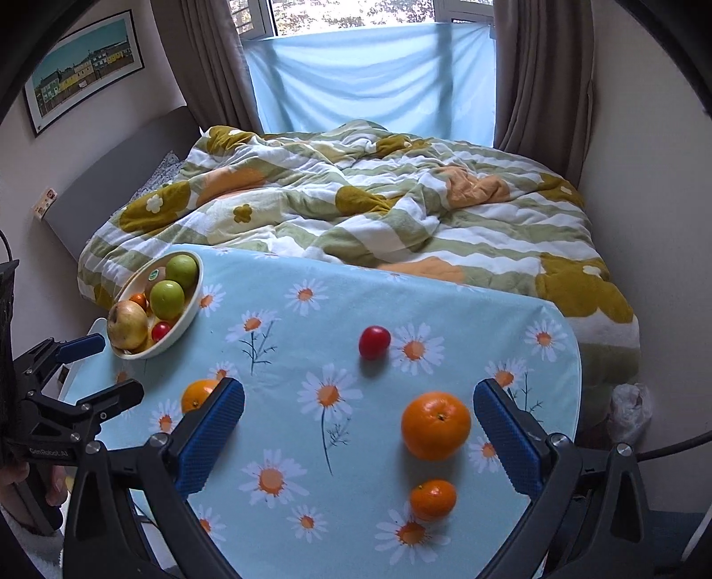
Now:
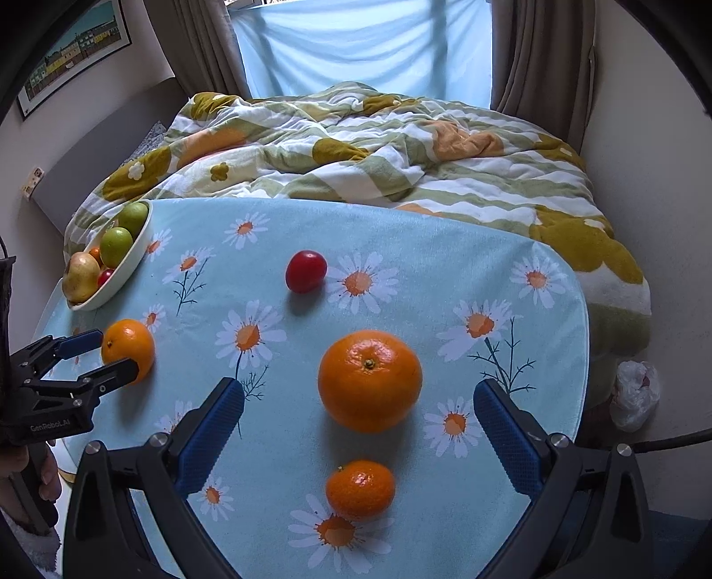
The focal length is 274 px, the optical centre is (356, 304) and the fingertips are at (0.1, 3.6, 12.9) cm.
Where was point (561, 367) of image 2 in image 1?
[561, 406]
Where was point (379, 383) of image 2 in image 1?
[448, 429]
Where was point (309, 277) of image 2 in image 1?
[378, 348]
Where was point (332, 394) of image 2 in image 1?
[416, 439]
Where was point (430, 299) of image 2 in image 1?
[468, 362]
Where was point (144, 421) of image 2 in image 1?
[230, 467]
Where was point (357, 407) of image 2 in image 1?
[432, 446]
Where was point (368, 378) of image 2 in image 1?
[442, 427]
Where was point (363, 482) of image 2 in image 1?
[439, 493]
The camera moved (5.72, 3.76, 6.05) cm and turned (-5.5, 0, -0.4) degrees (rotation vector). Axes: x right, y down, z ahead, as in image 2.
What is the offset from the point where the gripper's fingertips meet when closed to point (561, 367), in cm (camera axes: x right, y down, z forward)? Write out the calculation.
Same point in image 1: (561, 406)
Lens distortion: too large to triangulate
Estimated depth: about 14.5 cm
Right of the camera: about 14.0 cm
Down from the camera: about 4.3 cm
From the fingertips = (right, down, depth) - fingertips = (14.0, 4.3, 14.5) - (0.1, 3.6, 12.9) = (13.9, 0.7, 1.6) cm
Between the fingers? no
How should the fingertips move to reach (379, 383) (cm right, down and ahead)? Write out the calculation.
Same point in image 1: (448, 429)
Lens distortion: too large to triangulate
Estimated depth: about 13.0 cm
Right of the camera: about 1.1 cm
Down from the camera: about 3.9 cm
From the fingertips = (right, down, depth) - fingertips = (1.1, 3.9, 13.0) - (0.1, 3.6, 12.9) = (1.0, 0.3, 0.1) cm
Between the fingers? yes
